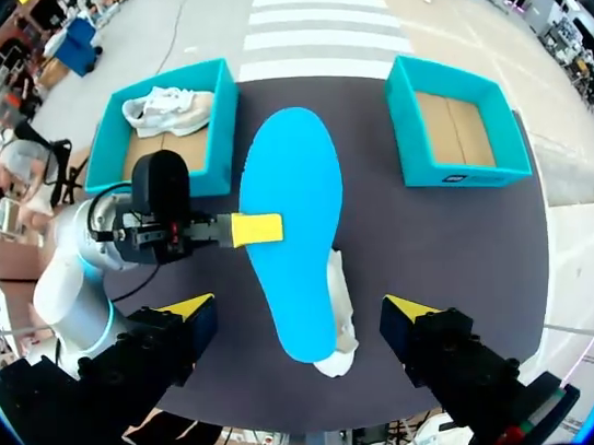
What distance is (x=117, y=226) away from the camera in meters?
0.184

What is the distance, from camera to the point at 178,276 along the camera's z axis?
491mm

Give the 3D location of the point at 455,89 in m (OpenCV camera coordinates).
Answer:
(0.471, -0.392, 0.477)

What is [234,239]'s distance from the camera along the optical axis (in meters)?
0.171

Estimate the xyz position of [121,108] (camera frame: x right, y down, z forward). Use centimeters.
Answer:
(-51.5, -32.7, 46.7)

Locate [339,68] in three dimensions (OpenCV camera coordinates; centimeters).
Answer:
(31.6, -114.6, 141.9)

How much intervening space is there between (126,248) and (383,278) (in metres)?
0.476

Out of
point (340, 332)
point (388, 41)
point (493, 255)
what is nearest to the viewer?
point (340, 332)

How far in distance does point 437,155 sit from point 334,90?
32.4 centimetres

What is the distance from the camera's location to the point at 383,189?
1.645 ft

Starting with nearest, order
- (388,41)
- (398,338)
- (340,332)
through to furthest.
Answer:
(398,338) < (340,332) < (388,41)

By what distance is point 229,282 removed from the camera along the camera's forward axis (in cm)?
48.6

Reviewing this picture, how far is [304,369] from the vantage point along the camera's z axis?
45.5cm

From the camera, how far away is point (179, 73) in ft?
1.384

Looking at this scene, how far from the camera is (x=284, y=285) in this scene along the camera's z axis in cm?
19.9

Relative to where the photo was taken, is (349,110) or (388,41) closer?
(349,110)

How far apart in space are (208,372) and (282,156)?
55.1 cm

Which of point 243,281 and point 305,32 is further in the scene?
point 305,32

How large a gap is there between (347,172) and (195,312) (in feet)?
1.568

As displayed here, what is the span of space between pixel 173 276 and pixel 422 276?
59.3 centimetres

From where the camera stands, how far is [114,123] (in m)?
0.451

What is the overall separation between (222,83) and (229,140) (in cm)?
13.6

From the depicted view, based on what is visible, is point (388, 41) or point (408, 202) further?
point (388, 41)
